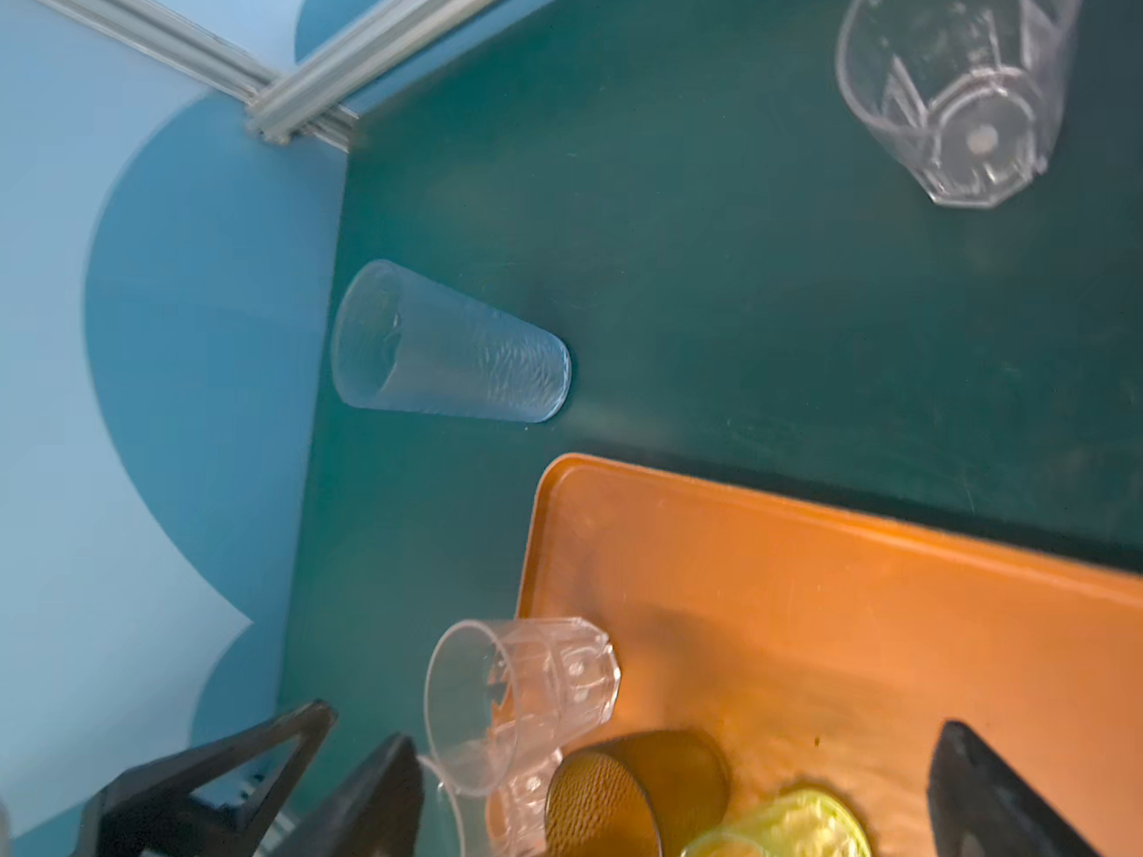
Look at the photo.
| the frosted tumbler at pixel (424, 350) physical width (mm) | 72 |
